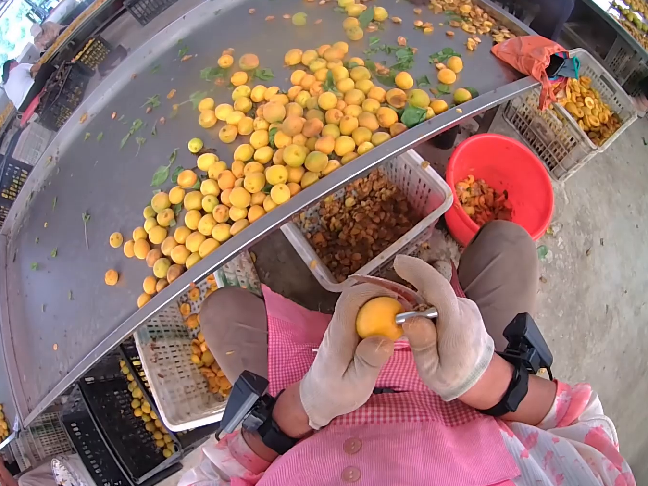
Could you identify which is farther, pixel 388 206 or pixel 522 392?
pixel 388 206

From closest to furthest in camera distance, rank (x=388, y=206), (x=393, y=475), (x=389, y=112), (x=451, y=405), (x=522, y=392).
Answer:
1. (x=393, y=475)
2. (x=522, y=392)
3. (x=451, y=405)
4. (x=389, y=112)
5. (x=388, y=206)

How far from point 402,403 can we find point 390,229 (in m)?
0.631

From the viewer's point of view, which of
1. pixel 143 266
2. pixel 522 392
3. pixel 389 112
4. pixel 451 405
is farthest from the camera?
pixel 143 266

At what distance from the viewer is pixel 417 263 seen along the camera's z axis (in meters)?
0.215

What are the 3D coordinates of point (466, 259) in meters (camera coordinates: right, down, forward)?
(0.257, 0.024, 0.492)

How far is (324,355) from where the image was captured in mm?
232

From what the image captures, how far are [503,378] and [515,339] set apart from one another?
4.7 cm

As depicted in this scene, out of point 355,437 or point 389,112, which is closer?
point 355,437

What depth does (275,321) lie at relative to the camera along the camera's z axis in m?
0.514

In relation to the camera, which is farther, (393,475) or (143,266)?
(143,266)

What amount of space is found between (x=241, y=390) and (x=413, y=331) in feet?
0.578

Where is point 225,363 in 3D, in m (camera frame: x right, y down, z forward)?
(-0.172, 0.203, 0.458)

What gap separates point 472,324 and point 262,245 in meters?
0.855

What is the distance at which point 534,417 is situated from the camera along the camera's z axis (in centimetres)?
20.7

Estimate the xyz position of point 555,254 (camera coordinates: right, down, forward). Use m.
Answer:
(0.790, 0.012, 0.787)

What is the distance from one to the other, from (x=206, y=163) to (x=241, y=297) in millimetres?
282

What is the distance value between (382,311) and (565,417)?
0.258m

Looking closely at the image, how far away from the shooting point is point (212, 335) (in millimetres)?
466

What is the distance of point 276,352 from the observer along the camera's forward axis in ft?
1.541

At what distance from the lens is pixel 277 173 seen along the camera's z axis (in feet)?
1.603

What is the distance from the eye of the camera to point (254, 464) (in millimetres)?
243

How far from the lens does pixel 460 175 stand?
82.4 cm
